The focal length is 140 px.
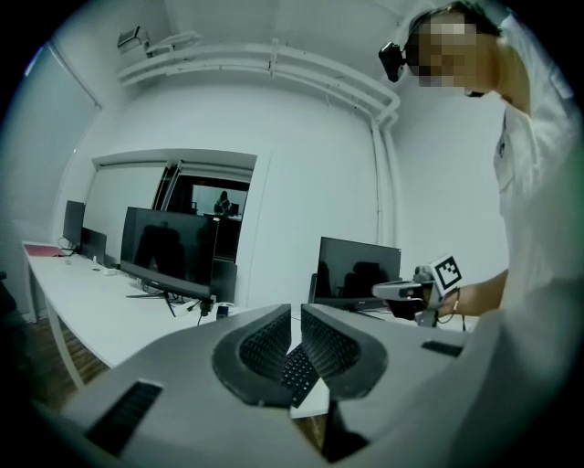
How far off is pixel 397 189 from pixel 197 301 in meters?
1.74

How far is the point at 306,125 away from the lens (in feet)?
3.48

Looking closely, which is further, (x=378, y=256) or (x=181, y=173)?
(x=181, y=173)

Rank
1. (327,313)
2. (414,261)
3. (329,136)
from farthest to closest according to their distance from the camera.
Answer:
(329,136)
(414,261)
(327,313)

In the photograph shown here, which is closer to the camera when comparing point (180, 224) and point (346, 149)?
point (180, 224)

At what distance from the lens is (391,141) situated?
1.18 m

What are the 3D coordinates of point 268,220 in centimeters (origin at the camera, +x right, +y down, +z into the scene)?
(-15.3, -8.9, 90.2)

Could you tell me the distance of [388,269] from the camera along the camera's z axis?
2.537 feet

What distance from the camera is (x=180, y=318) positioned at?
0.45 meters

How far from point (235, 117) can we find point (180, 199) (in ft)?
2.99

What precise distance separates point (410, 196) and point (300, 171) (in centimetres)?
101.7

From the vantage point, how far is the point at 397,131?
1126mm

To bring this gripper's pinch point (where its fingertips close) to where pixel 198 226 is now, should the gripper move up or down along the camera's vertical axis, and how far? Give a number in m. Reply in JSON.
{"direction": "up", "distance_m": 0.089}

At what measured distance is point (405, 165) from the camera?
1.05 m

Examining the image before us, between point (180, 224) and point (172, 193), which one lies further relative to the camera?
point (172, 193)

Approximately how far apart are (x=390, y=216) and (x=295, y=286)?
1.05 m

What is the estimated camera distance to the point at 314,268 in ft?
3.04

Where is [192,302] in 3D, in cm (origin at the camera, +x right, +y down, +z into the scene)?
(-47.9, 33.1, 54.1)

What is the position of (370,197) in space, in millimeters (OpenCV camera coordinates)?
(698, -323, 1104)

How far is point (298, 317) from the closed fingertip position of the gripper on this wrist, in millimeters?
730

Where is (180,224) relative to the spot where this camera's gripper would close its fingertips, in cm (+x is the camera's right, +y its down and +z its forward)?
(-53.2, -9.9, 43.0)

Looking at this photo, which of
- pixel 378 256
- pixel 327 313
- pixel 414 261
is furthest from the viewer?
pixel 414 261

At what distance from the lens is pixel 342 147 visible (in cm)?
111.1

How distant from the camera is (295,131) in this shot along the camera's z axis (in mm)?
1029

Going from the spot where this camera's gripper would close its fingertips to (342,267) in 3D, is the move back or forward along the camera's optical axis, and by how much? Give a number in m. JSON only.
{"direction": "forward", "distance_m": 0.619}

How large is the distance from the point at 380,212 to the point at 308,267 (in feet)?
2.58

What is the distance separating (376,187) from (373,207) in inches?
8.67
